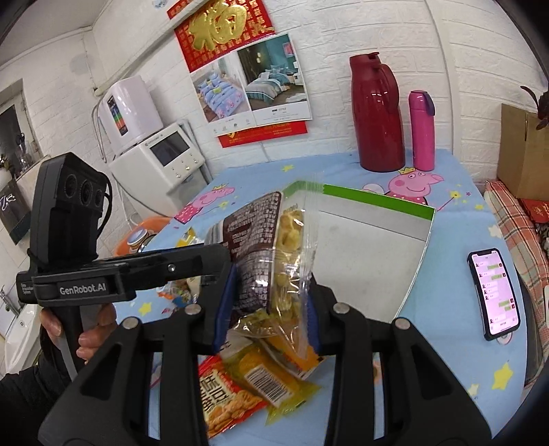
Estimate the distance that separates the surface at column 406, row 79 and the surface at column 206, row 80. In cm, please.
64.3 cm
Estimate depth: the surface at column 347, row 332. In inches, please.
2.4 in
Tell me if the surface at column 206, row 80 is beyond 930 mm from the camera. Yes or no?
no
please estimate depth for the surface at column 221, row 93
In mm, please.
630 mm
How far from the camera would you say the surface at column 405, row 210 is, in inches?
10.5 in
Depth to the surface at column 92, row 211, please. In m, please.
0.139 m
